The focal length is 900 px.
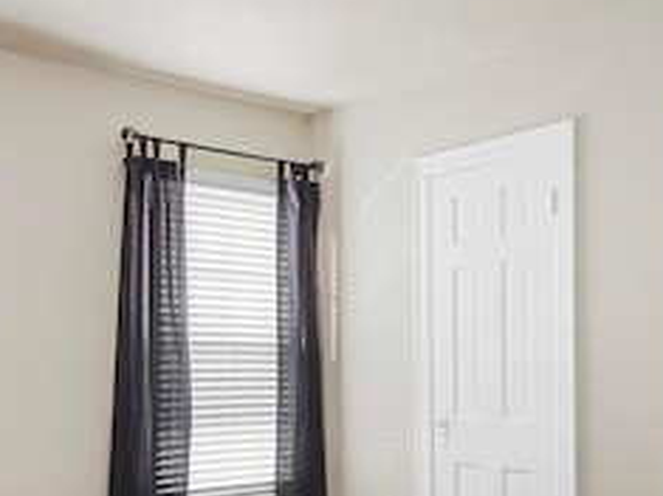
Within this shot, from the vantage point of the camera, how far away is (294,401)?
464cm

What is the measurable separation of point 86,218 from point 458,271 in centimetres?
171

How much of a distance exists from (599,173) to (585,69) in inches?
16.7

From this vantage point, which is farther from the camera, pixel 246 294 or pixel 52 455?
pixel 246 294

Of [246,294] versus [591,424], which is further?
[246,294]

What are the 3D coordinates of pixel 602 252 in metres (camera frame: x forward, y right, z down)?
(3.73, 1.03, 0.03)

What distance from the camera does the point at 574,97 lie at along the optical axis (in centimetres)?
388

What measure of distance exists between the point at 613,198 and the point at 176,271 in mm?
1892

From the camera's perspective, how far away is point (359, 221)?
475 centimetres

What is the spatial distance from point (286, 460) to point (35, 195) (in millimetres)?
1879

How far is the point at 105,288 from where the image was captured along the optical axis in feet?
13.1

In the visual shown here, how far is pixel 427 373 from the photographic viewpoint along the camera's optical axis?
14.2ft

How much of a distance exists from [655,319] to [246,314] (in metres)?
1.92

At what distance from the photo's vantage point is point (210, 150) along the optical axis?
450 centimetres

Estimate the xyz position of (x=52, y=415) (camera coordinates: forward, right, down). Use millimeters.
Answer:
(3757, -1227, 734)

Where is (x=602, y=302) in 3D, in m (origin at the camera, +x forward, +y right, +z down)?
(3.71, 1.04, 0.23)

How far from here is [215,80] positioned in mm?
4366

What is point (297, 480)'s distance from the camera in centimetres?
457

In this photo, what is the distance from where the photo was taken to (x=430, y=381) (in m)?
4.31

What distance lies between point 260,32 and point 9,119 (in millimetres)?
1121

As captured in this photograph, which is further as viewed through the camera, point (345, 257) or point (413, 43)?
point (345, 257)
